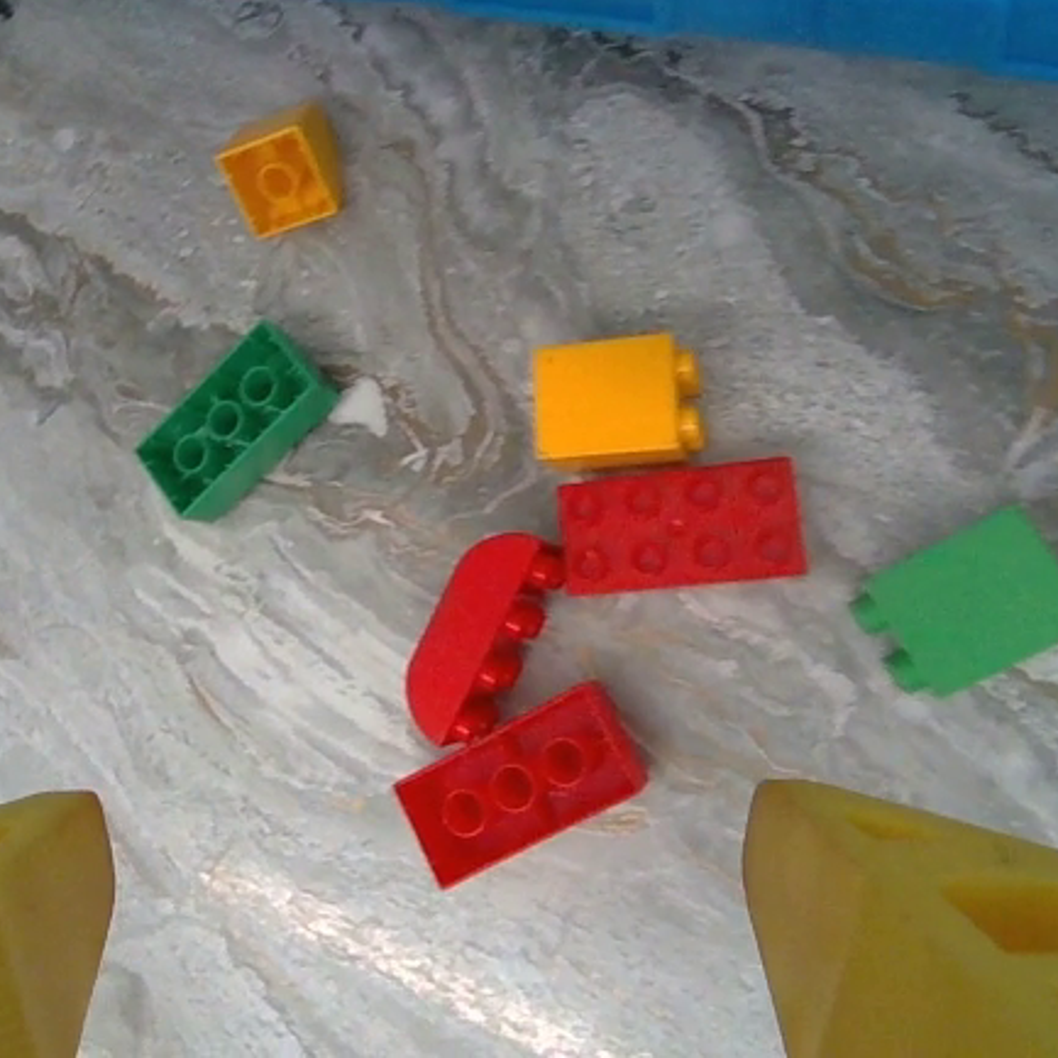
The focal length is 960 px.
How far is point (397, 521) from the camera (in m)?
0.308
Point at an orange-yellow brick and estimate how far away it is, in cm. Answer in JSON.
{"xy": [282, 160], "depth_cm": 31.7}
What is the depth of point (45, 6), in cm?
39.9
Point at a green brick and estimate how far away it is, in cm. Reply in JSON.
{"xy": [983, 599], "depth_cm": 21.9}
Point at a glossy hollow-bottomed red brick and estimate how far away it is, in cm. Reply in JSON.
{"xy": [558, 763], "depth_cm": 25.9}
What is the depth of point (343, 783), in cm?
30.2
